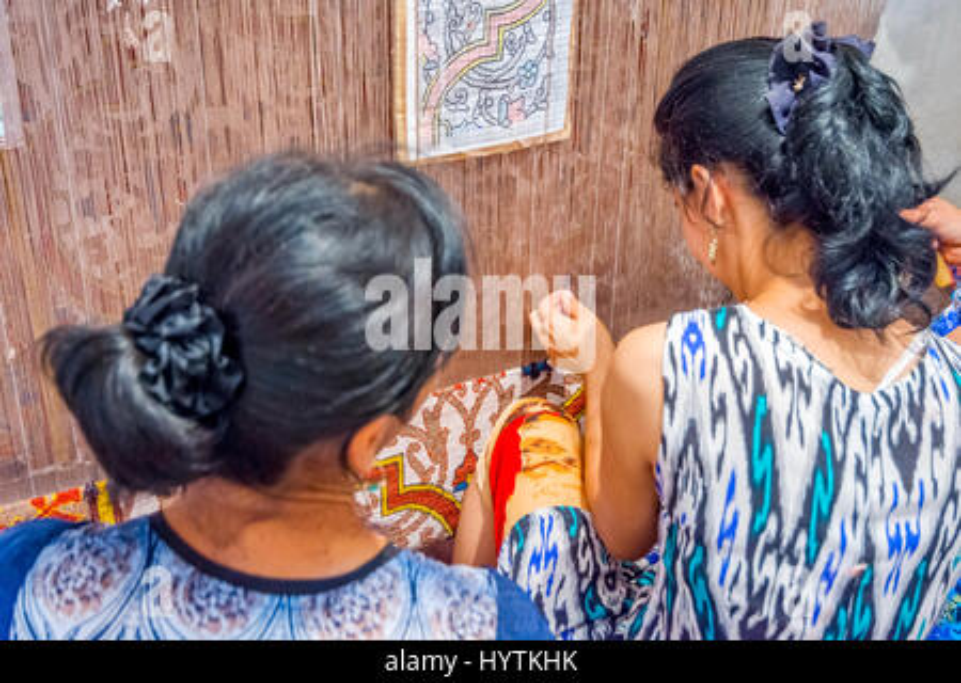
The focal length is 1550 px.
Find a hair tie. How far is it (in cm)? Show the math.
Location: (182, 348)
Opposite edges: (150, 278), (212, 417)
Apparent span = √((212 − 150)² + (417 − 278)²) = 152 px
Actual span ≈ 9.5 cm
Depth = focal length × actual span ÷ apparent span = 1550 × 9.5 ÷ 152 = 96.9 cm
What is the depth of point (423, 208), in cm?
102.2
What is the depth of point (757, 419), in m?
1.260
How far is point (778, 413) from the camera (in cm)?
125.6
